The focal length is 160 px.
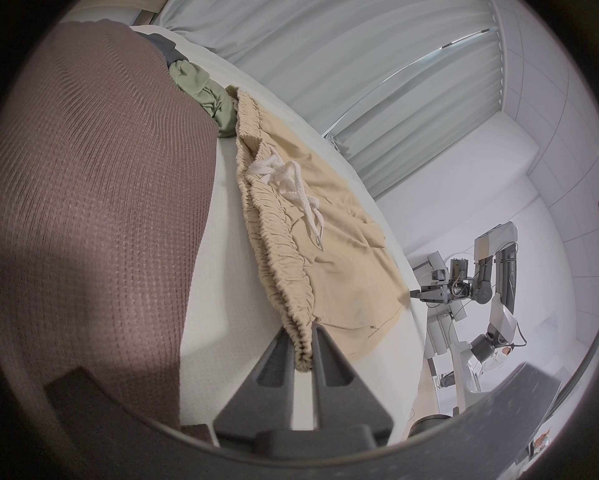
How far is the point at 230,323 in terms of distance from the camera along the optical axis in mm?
78

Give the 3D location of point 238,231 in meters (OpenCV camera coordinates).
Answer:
(-0.044, -0.007, 0.115)

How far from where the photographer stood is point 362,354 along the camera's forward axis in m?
0.149

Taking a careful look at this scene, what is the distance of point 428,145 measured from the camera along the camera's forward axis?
1.412 m

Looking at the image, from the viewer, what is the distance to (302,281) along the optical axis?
0.337ft

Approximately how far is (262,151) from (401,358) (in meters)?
0.386

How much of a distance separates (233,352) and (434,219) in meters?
2.476

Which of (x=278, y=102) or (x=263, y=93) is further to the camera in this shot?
(x=278, y=102)

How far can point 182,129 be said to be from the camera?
8.7cm

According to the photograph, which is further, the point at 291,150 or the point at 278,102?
the point at 278,102

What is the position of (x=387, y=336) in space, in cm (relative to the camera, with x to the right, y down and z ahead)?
(13.7, 15.0, 20.9)

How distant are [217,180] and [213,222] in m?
0.044

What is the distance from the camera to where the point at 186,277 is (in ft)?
0.228

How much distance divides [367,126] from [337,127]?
10.83 inches

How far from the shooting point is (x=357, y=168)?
164.0 cm

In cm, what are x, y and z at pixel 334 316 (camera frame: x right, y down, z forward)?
(3.1, 6.8, 13.5)

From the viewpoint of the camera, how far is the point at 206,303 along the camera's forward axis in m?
0.074

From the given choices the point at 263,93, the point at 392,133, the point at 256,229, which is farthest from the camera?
the point at 392,133

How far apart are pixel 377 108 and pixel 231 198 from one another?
1558 mm

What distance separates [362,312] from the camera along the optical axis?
173 mm

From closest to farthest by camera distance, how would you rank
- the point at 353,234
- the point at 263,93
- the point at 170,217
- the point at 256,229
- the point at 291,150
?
the point at 170,217
the point at 256,229
the point at 291,150
the point at 353,234
the point at 263,93

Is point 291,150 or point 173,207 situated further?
point 291,150

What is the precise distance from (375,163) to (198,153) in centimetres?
193.3
